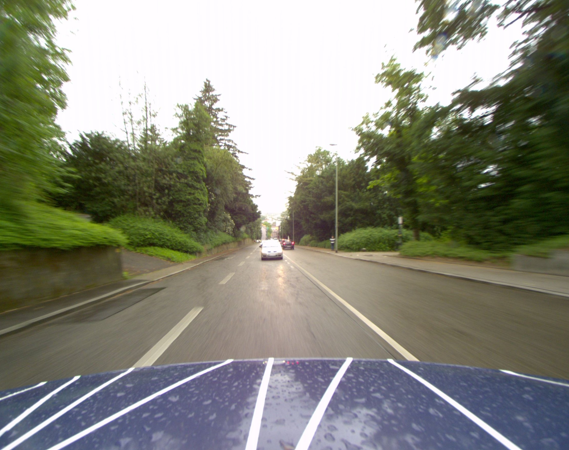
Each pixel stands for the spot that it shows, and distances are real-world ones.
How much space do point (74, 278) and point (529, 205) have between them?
14.9 metres

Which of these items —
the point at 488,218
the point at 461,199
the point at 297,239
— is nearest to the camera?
the point at 488,218

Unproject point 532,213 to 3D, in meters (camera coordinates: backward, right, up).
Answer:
(-8.16, 8.10, 0.34)

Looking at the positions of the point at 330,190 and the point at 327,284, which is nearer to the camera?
the point at 327,284

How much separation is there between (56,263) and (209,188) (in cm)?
1887

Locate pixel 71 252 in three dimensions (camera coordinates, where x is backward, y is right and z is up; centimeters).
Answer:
(-683, -668, -85)

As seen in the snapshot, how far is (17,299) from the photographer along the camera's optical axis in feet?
17.0

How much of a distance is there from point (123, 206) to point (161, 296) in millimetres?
15101

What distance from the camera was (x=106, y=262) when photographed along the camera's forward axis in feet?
27.6

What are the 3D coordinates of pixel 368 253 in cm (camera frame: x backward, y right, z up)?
(-1930, 677, -240)

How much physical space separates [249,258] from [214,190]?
28.5 ft

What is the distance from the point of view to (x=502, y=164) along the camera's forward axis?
856 centimetres

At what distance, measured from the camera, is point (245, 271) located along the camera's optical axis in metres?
12.5

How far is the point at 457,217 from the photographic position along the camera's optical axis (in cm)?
1090

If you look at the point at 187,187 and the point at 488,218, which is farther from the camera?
the point at 187,187

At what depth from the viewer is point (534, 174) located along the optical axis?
7.84m

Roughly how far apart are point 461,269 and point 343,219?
56.0 feet

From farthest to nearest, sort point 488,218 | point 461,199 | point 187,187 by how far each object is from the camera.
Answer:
point 187,187, point 461,199, point 488,218

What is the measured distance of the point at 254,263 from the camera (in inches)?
654

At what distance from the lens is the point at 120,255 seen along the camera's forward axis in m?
9.41

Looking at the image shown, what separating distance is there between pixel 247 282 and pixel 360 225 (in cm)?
2020

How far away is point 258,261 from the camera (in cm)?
1756

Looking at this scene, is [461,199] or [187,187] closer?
[461,199]
